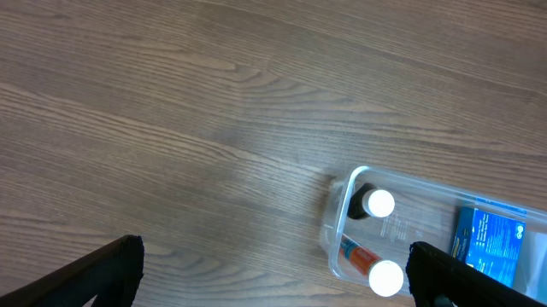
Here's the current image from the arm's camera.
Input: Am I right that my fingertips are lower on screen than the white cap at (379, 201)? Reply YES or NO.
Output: YES
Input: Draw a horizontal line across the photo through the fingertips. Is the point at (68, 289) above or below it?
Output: below
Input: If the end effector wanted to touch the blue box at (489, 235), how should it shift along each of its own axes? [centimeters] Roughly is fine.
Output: right 30 cm / down 20 cm / forward 23 cm
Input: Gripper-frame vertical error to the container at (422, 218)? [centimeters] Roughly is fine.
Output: down 20 cm
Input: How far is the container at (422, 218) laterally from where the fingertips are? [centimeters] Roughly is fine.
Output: right 23 cm
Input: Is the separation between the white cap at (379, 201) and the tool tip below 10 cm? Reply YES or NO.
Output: NO
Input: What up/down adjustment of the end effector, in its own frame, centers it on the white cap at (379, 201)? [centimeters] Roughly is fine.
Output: down 11 cm
